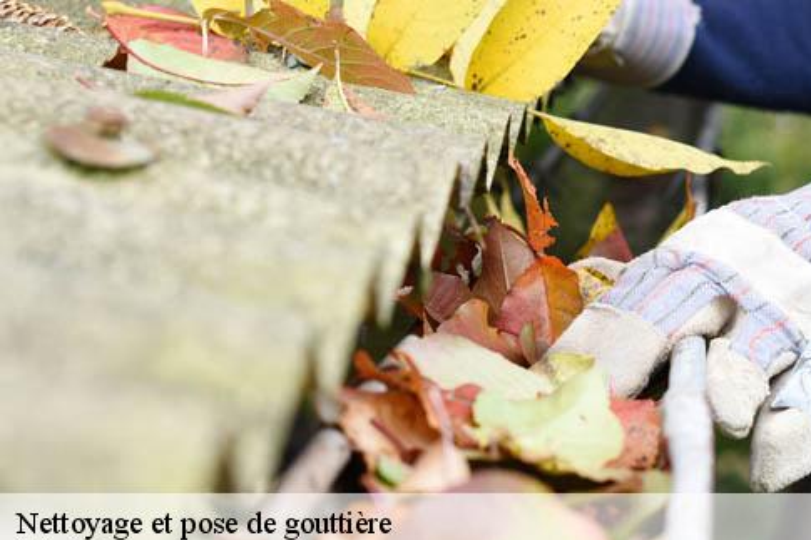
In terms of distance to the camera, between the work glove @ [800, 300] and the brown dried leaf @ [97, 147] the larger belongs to the work glove.
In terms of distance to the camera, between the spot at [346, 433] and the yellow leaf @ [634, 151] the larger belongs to the yellow leaf @ [634, 151].
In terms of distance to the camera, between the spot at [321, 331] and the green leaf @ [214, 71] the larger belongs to the green leaf @ [214, 71].
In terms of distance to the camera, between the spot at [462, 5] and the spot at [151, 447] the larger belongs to the spot at [462, 5].
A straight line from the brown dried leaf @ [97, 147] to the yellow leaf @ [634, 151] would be 327 millimeters long.
